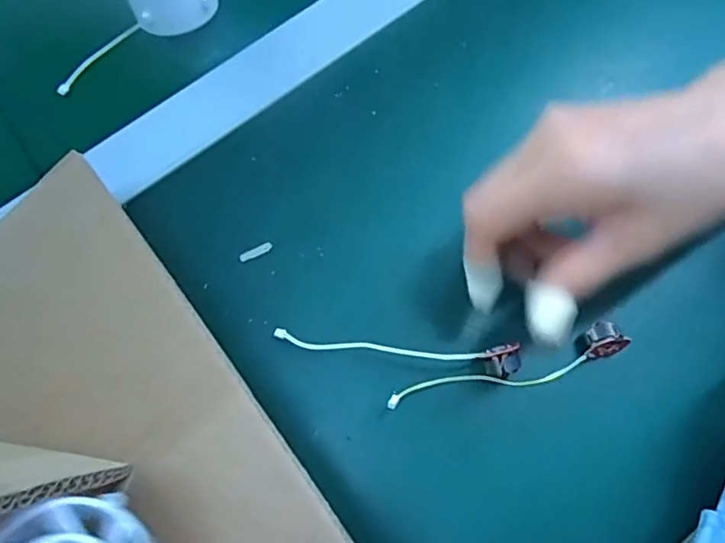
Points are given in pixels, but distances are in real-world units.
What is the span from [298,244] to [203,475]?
0.13 meters

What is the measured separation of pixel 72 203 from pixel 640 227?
0.759 feet

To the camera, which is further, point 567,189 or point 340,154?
point 340,154

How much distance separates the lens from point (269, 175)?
1.004ft

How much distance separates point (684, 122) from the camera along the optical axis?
203mm

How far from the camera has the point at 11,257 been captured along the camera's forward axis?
249 mm

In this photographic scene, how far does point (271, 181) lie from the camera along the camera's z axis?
0.31 metres

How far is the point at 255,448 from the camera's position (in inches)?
8.15

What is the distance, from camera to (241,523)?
19.9 cm

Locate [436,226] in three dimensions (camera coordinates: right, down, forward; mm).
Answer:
(40, -24, 302)

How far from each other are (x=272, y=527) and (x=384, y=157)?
196 mm

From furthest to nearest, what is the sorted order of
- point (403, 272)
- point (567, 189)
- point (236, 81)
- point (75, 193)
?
point (236, 81)
point (403, 272)
point (75, 193)
point (567, 189)

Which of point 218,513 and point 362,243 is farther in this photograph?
point 362,243

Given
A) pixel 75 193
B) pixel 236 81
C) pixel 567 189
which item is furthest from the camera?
pixel 236 81

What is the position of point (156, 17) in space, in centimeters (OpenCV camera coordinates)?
(-11.8, -14.5, 32.3)

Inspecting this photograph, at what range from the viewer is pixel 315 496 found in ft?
0.66

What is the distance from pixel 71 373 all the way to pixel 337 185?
157 mm

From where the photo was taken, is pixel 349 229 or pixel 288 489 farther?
pixel 349 229

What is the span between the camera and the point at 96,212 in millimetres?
242

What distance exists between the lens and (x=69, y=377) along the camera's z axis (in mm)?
234

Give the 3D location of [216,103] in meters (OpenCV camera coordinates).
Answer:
(-0.082, -0.094, 0.318)

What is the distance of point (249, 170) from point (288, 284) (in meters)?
0.07
